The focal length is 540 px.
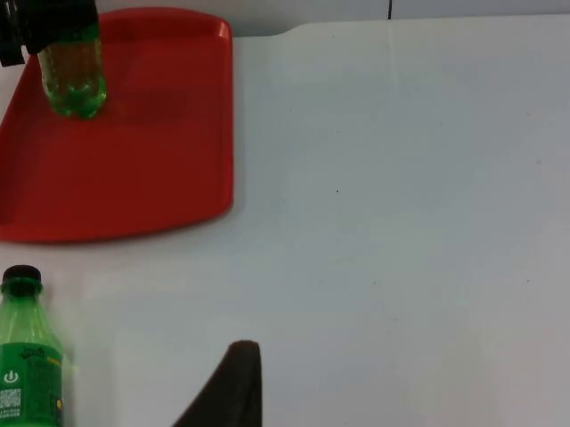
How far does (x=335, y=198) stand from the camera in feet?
1.716

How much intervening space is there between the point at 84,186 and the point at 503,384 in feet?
1.386

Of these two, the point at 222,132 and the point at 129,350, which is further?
the point at 222,132

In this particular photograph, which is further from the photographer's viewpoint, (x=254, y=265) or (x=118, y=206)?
(x=118, y=206)

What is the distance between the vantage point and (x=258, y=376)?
0.340 ft

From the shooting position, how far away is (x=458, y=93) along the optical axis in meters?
0.612

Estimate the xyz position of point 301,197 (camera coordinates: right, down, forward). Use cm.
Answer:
(1.7, -3.1, 52.7)

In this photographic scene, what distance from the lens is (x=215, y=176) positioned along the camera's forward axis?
549 mm

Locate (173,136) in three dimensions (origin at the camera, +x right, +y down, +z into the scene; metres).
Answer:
(-0.121, -0.101, 0.592)

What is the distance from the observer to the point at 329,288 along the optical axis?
1.500 feet

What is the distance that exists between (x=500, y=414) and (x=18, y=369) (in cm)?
33.2

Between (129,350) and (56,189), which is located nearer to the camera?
(129,350)

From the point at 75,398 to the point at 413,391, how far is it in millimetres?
251

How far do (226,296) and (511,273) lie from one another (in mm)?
239

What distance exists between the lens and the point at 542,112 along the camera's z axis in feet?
1.911

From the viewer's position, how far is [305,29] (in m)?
0.717

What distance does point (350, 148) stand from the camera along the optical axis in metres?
0.567

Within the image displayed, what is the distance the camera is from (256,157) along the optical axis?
567 mm

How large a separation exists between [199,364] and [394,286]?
0.560ft

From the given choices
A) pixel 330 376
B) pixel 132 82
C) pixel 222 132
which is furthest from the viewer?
pixel 132 82

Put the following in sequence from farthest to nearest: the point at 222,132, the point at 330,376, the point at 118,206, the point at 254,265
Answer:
1. the point at 222,132
2. the point at 118,206
3. the point at 254,265
4. the point at 330,376

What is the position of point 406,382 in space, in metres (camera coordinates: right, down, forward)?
(0.090, 0.113, 0.400)

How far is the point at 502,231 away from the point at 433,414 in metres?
0.185
